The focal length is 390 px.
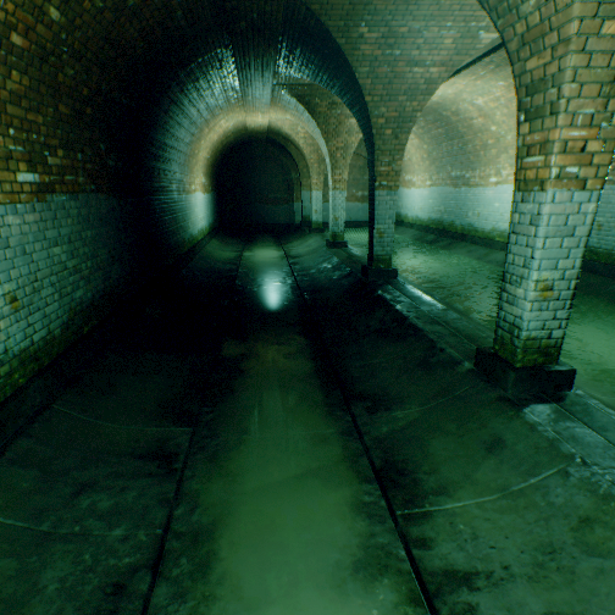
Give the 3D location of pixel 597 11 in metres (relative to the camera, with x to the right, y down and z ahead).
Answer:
(1.93, -1.96, 2.82)

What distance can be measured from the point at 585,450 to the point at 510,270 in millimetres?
1674

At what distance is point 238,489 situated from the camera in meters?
3.14

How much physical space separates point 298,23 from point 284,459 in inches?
255

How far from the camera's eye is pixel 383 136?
25.2 ft

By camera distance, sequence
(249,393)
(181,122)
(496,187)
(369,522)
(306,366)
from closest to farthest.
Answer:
(369,522), (249,393), (306,366), (181,122), (496,187)

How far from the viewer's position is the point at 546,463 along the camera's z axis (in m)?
2.89

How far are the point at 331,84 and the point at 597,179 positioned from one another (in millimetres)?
6225

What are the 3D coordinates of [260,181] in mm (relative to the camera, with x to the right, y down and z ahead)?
(-2666, -6954, 22134)

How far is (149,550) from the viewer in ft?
7.98

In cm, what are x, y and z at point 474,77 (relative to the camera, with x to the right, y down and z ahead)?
(388, -535, 969)

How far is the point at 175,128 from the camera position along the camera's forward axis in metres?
9.30

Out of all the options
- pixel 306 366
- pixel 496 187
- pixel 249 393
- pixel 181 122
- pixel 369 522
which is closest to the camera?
pixel 369 522

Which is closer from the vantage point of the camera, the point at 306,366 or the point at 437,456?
the point at 437,456

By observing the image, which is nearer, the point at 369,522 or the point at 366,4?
the point at 369,522

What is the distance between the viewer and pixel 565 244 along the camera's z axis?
346 centimetres

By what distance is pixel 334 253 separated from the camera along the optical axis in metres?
12.3

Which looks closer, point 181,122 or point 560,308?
point 560,308

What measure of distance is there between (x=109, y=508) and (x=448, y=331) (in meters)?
4.46

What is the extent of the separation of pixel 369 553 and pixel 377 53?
7.07m

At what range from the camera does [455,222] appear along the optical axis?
15250 millimetres

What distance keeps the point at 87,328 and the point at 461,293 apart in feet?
25.5

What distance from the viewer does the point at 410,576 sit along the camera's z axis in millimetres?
2421
